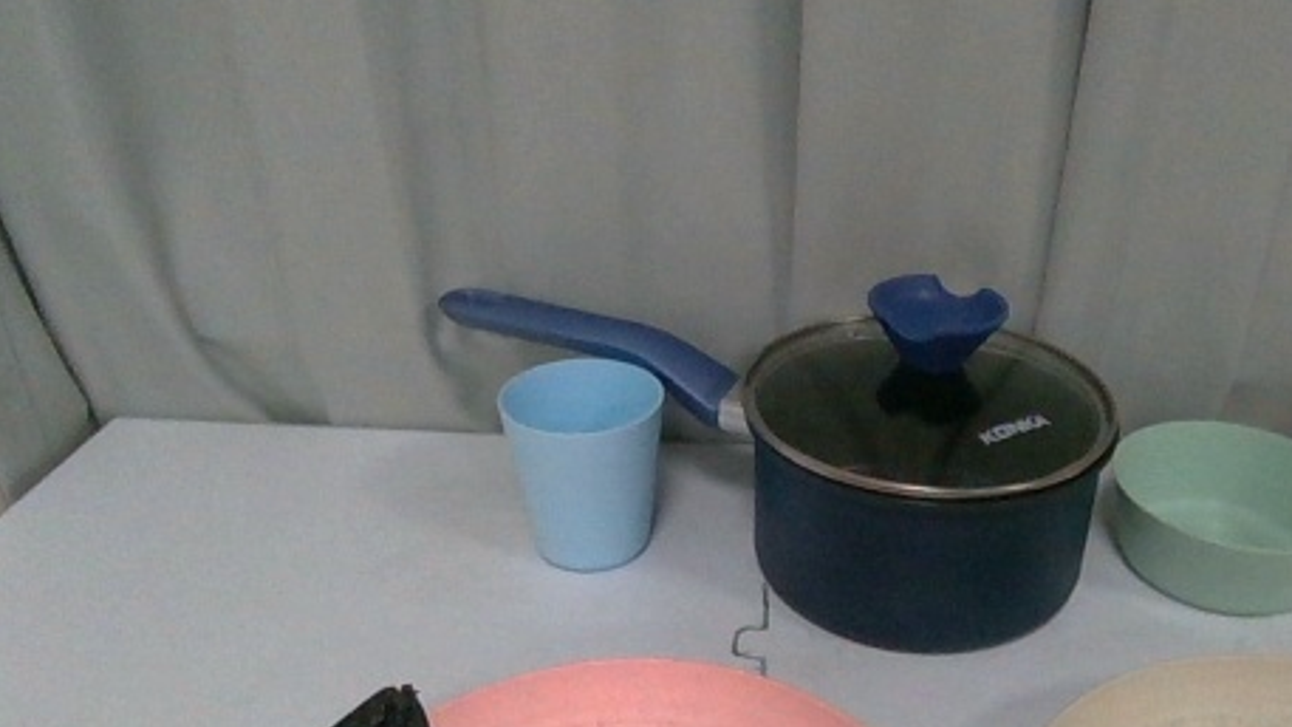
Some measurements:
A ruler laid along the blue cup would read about 10.3 centimeters.
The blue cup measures 6.4 centimeters across.
